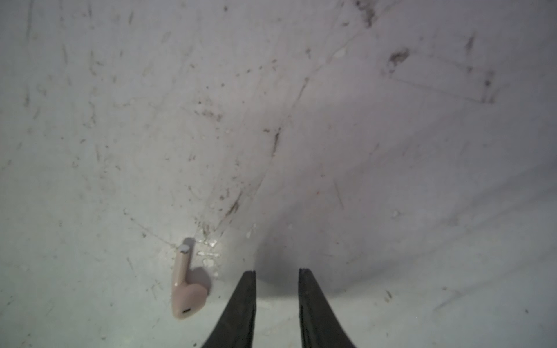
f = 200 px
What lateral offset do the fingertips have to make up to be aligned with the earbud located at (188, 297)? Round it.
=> 5 cm left
